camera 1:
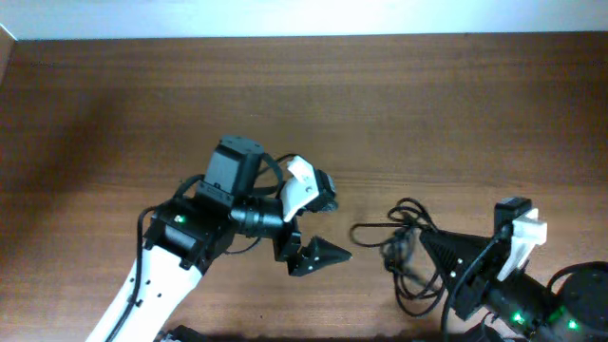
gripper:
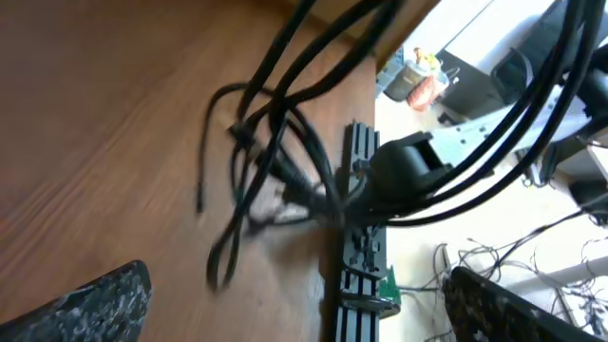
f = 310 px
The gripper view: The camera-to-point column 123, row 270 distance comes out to 3 inches.
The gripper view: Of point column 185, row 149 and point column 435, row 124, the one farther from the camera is point column 435, row 124.
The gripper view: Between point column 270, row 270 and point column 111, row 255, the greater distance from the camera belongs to point column 270, row 270.
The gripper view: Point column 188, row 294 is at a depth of 13 inches.
